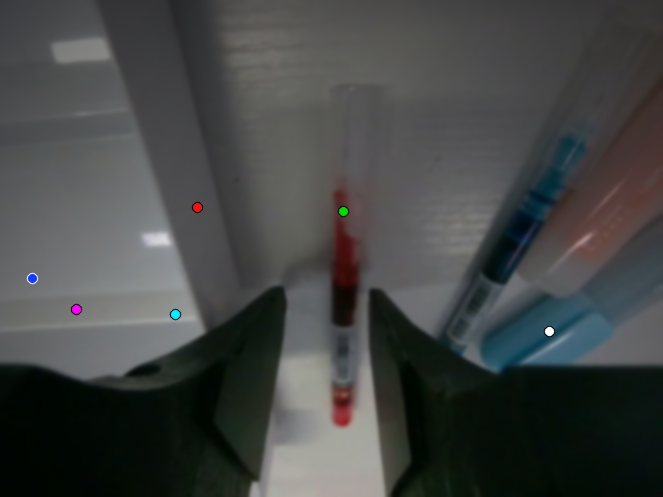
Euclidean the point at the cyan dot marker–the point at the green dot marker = 0.079 meters
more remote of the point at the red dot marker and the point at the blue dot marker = the point at the blue dot marker
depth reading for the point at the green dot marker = 0.138 meters
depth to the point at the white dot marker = 0.147 meters
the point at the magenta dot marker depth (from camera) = 0.160 meters
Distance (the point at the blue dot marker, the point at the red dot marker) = 0.086 meters
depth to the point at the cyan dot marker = 0.159 meters
